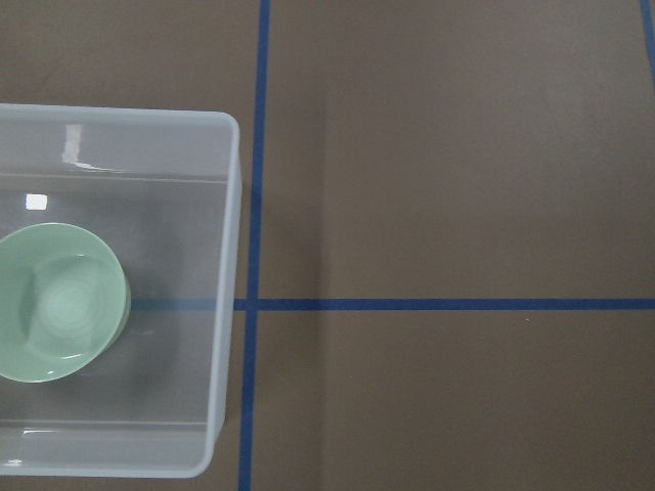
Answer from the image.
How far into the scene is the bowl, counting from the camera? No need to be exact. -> ~397 mm
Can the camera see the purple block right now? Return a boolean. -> false
